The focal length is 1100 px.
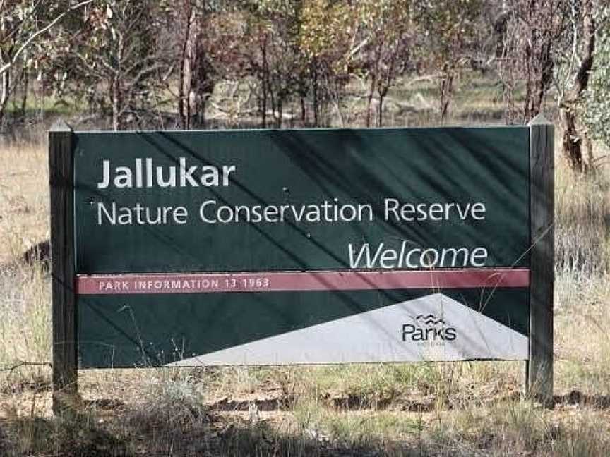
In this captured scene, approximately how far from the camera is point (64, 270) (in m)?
5.33

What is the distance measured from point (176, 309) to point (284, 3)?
1440 centimetres

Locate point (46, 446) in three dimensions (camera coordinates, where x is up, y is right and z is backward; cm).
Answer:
(-96, -114, -484)

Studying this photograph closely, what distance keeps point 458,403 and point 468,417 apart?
0.24 m

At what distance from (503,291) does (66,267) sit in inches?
84.9

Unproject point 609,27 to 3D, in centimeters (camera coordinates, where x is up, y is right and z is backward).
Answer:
(228, 345, -1241)

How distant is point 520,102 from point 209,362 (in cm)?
1355

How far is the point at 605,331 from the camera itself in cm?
674

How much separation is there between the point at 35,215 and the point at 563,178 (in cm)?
660

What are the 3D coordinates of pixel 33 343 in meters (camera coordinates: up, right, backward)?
(-0.67, -1.57, -6.32)

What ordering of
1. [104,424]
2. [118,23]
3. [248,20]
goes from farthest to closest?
[248,20], [118,23], [104,424]

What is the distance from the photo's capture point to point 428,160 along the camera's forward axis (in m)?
5.45

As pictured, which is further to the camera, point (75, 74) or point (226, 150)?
point (75, 74)

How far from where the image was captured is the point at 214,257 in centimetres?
539

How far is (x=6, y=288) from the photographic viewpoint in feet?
24.2

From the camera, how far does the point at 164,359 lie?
17.8ft

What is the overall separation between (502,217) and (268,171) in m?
1.19

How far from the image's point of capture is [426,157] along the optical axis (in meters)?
5.45

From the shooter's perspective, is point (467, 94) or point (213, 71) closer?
point (213, 71)

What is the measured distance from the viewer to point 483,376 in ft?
19.8

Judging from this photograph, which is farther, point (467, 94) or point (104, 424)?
point (467, 94)

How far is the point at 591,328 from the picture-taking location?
6.94 metres

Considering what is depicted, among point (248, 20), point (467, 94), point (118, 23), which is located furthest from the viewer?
point (467, 94)
